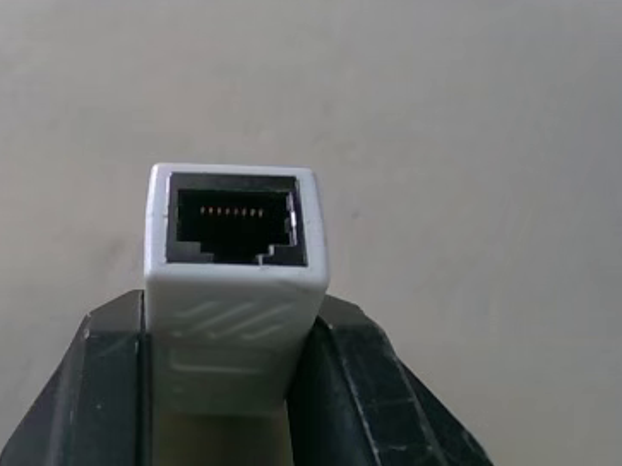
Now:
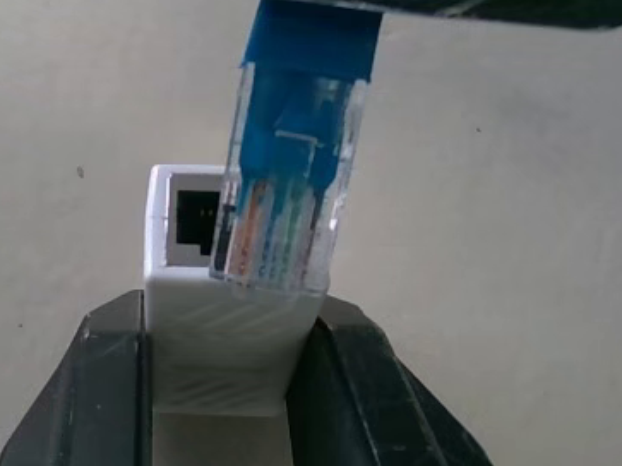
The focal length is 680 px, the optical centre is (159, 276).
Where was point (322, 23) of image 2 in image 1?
moved
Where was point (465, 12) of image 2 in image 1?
moved
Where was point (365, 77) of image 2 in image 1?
moved
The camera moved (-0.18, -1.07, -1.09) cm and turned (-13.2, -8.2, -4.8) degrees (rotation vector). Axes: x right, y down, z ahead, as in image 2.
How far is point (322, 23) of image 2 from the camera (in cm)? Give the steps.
Same point in image 1: it moved, so can't triangulate
Estimated depth ≈ 6.9 cm
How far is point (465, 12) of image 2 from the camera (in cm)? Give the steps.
Same point in image 1: it moved, so can't triangulate
Estimated depth ≈ 6.3 cm
